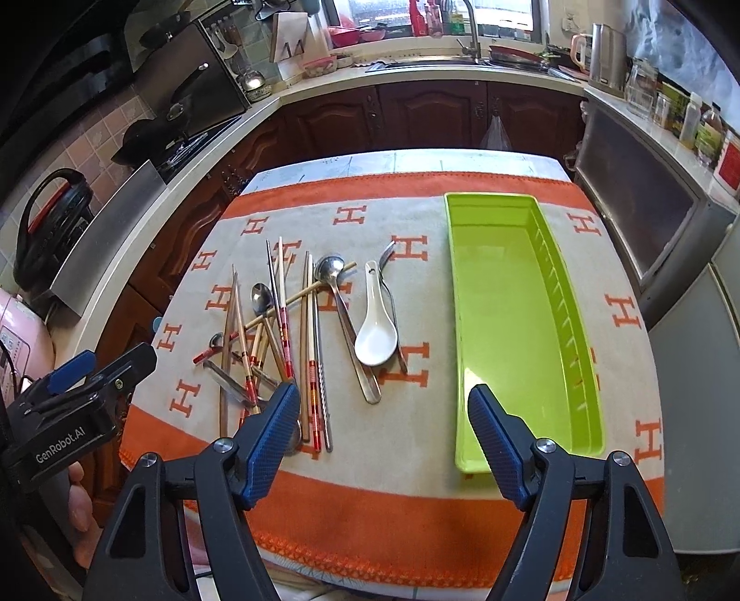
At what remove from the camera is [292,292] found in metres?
0.331

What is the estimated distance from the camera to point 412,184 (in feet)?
1.347

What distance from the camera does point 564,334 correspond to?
8.98 inches

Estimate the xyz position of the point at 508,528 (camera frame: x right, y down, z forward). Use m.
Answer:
(0.101, 0.169, 0.165)

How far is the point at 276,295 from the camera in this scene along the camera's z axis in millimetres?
316

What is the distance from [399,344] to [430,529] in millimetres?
172

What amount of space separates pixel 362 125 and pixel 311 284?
2.674ft

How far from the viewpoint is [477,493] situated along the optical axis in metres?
0.188

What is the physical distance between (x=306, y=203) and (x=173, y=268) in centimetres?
33.7

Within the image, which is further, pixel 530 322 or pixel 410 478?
pixel 530 322

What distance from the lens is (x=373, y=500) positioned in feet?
0.650

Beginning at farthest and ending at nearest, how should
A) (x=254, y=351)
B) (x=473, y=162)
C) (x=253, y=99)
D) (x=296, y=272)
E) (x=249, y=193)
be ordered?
(x=253, y=99) → (x=249, y=193) → (x=473, y=162) → (x=296, y=272) → (x=254, y=351)

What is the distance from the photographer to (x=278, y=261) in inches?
14.25

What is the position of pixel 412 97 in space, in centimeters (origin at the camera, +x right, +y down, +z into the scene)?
(9.9, -72.9, 72.4)

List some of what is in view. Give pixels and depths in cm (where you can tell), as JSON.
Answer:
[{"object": "white spoon", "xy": [376, 334], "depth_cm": 27.4}, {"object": "sink", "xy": [462, 60]}, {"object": "kettle", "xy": [606, 55]}, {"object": "empty lime-green tray", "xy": [508, 318], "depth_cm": 26.4}]

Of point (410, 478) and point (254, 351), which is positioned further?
point (254, 351)

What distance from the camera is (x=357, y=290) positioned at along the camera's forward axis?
315mm

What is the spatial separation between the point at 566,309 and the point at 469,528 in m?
0.211
